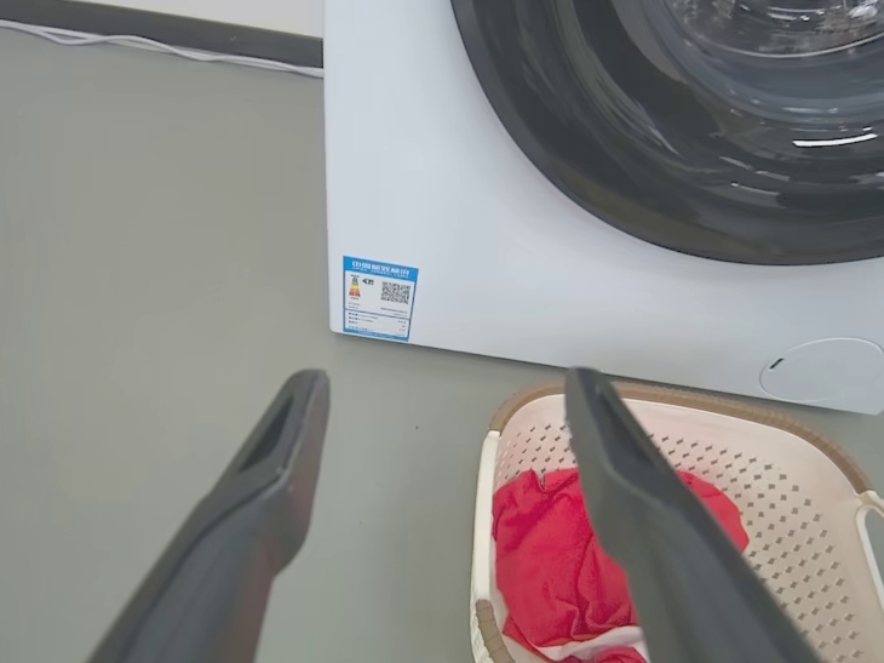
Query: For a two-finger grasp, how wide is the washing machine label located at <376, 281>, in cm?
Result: about 6.7 centimeters
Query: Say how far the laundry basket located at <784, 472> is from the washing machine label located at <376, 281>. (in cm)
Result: about 39.2 centimeters
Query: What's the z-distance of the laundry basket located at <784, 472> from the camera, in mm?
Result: about 495 millimeters
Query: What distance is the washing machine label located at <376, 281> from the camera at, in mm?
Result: about 562 millimeters
